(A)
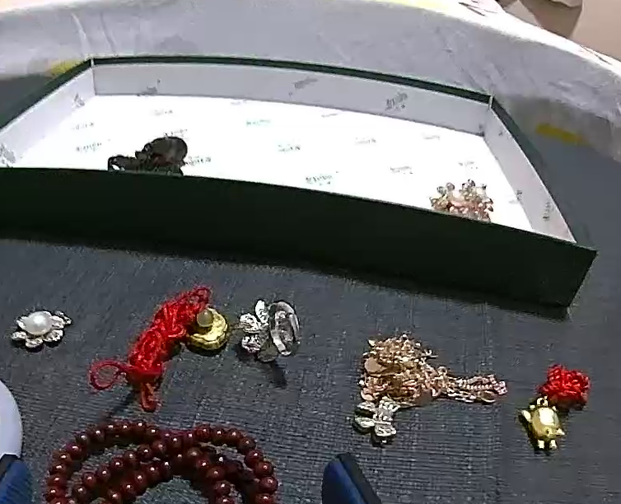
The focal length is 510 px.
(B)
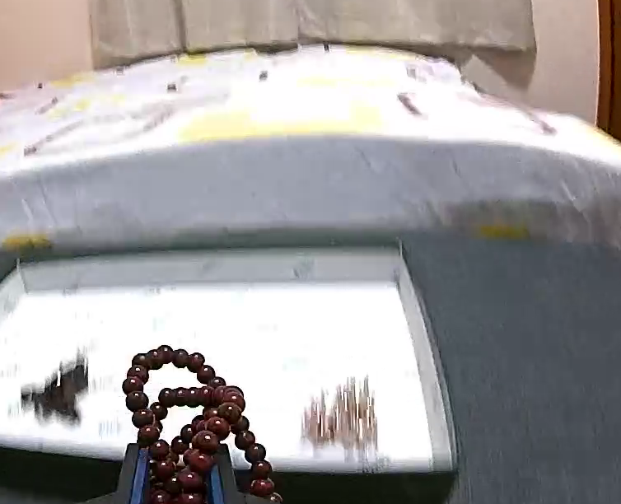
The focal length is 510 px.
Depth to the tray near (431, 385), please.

27.3 cm

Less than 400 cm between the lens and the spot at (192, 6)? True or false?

true

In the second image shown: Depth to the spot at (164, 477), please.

10.5 cm

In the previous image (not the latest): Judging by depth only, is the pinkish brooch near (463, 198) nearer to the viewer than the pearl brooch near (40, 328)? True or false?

false

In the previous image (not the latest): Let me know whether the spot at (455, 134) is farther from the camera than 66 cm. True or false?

false

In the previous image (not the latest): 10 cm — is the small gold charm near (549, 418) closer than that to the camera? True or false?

false

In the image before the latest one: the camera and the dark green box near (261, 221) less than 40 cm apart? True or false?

true

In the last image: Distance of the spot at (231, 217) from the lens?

55.9 cm

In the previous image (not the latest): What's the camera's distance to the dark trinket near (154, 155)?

27.4 cm

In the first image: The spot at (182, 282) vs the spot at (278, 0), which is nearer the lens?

the spot at (182, 282)

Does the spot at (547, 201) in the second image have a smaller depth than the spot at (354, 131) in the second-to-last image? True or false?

false

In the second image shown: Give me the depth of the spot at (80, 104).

107.0 cm

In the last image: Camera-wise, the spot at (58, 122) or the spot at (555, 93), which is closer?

the spot at (58, 122)

